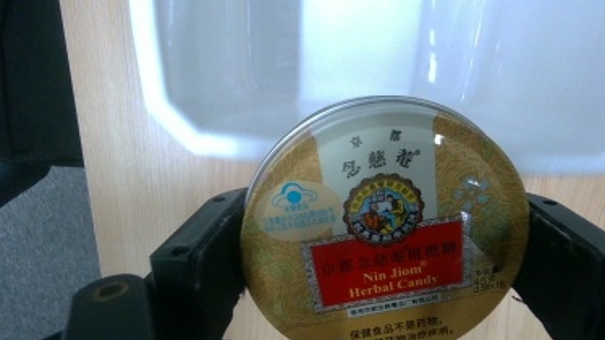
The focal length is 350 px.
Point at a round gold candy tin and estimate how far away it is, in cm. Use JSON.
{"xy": [384, 235], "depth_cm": 8.0}
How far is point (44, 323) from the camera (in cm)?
98.9
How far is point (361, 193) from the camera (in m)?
0.076
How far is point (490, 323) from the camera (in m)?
0.318
